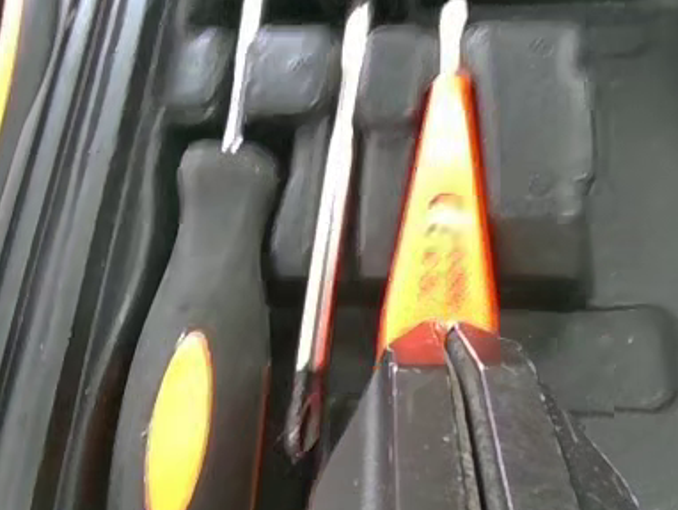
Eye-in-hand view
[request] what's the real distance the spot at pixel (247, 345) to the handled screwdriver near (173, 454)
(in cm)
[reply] 2.0 centimeters
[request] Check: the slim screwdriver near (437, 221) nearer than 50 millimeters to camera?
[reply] No
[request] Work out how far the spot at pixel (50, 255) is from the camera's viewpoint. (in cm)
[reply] 12.2 centimeters
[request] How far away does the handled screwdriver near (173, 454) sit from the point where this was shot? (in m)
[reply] 0.104 meters
